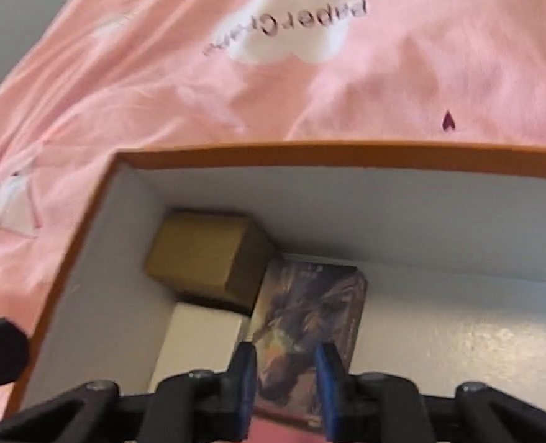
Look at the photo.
In three-dimensional space, how far apart are the surface at (222, 55) and the surface at (480, 196)? (in millimetres) Tell me briefly.

About 317 millimetres apart.

Less than 500 millimetres between the lens and the surface at (310, 344)? (yes/no)

yes

please estimate depth for the surface at (487, 38)
(in millimetres) Tell me briefly.

I'd say 296 millimetres.

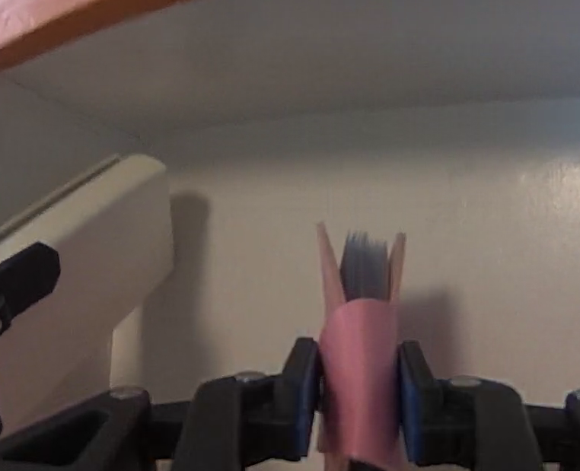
In three-dimensional space, how far apart are the surface at (457, 54) and the surface at (554, 30)? (in millimetres) Tell me briefly.

About 35 millimetres apart.

Less than 100 millimetres between the lens and the surface at (50, 199)? (yes/no)

no

please estimate depth for the surface at (457, 54)
(in millimetres) Tell me briefly.

I'd say 173 millimetres.

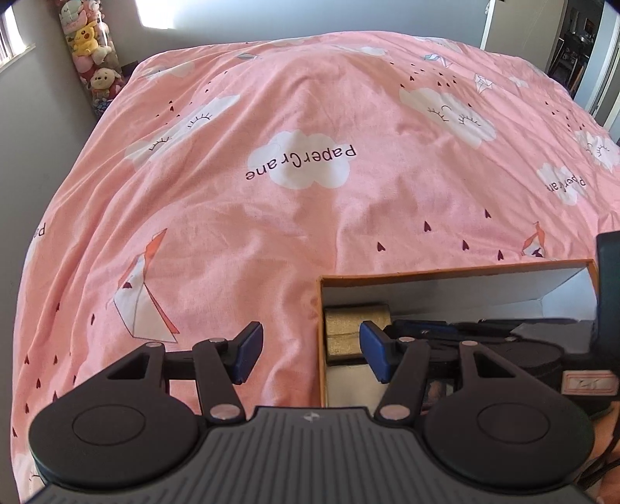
In three-dimensional space, how far apart are the surface at (526, 113) and the surface at (218, 363)? (in millimetres) Tell me briefly.

About 839 millimetres apart.

Less than 900 millimetres between the lens and the surface at (363, 152)? (yes/no)

yes

please estimate depth for the surface at (533, 123)
(in millimetres) Tell me briefly.

I'd say 502 millimetres.

